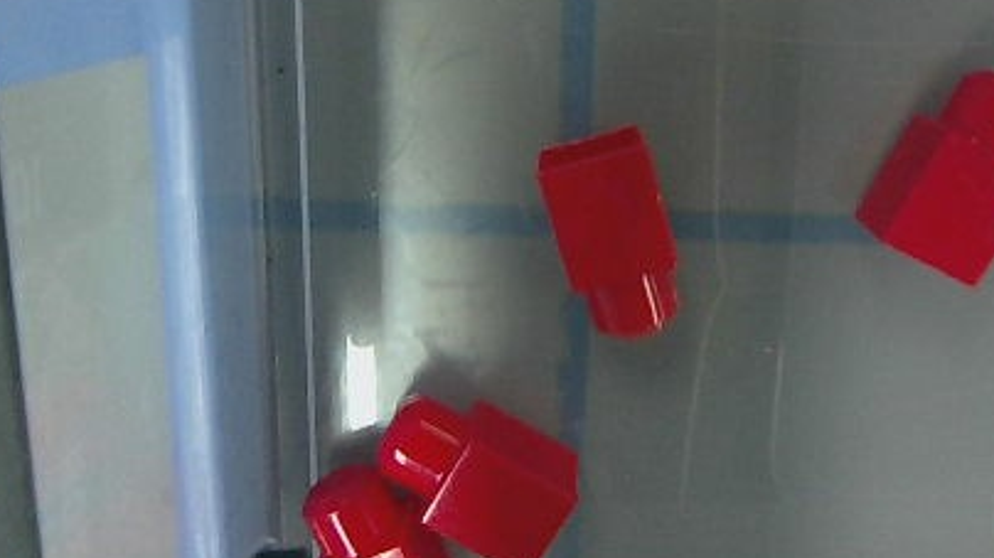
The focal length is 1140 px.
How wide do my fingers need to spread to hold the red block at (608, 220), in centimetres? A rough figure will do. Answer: About 3 centimetres.
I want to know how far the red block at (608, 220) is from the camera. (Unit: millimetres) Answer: 314 millimetres, roughly.
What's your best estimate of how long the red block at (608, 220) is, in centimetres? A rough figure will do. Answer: Roughly 6 centimetres.
